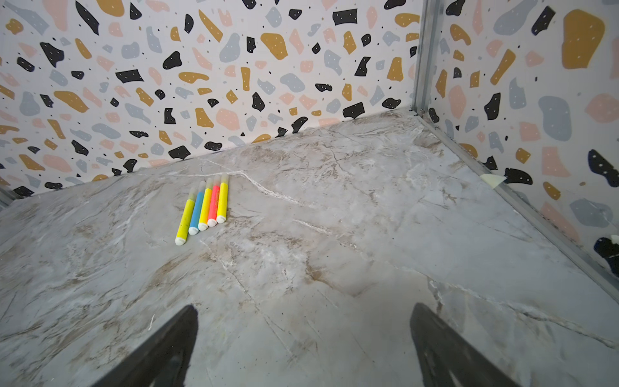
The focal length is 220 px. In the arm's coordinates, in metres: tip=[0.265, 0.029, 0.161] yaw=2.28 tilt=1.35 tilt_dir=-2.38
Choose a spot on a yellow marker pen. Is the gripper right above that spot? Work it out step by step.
Yellow marker pen: pixel (183, 227)
Where the gripper would land: below the image
Error right in the image ~ -0.237 m
Error up in the image ~ 0.210 m
Image right, in the arm's axes = (cos(yaw), sin(yaw)) = (cos(2.28), sin(2.28)) = (-0.651, 0.759)
Image up, in the arm's axes = (-sin(yaw), cos(yaw)) = (-0.759, -0.651)
Move = error right * image right + error up * image up = -0.237 * (-0.651, 0.759) + 0.210 * (-0.759, -0.651) = (-0.005, -0.317) m
New position = tip + move = (0.265, 0.029) + (-0.005, -0.317) = (0.260, -0.288) m
Length of the move = sqrt((-0.005)**2 + (-0.317)**2) = 0.317 m
Lined up (within 0.02 m)? 0.317 >= 0.02, so no
